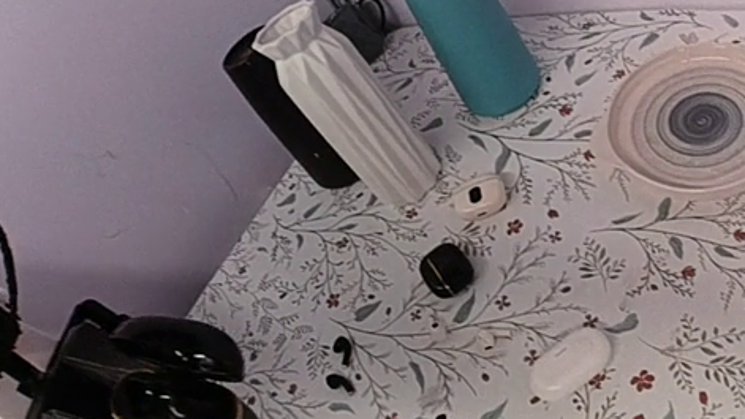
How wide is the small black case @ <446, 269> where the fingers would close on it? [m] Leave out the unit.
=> 0.045
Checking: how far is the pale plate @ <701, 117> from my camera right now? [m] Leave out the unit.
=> 0.439
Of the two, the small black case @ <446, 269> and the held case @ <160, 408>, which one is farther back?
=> small black case
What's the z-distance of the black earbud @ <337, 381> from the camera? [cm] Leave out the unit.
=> 48.3
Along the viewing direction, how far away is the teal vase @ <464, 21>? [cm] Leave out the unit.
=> 52.0
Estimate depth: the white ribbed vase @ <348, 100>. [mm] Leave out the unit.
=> 502
